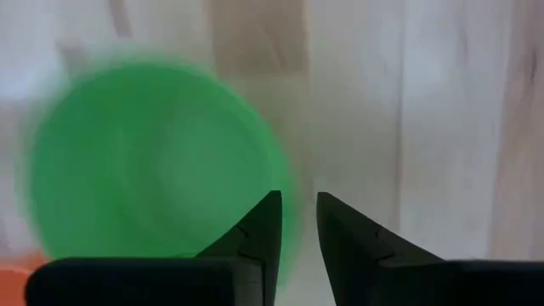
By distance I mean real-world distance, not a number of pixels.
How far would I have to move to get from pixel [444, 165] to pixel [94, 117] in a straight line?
Roughly 7 inches in a straight line.

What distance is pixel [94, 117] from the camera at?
Pixel [94, 117] sits about 5 inches away.

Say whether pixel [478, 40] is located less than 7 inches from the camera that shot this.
yes

